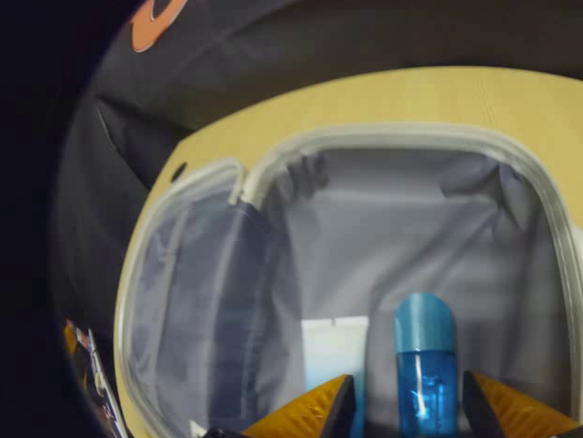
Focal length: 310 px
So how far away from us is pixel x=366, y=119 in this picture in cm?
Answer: 37.7 centimeters
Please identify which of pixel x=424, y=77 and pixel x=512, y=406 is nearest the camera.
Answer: pixel x=512, y=406
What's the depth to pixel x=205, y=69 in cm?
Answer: 46.6 centimeters
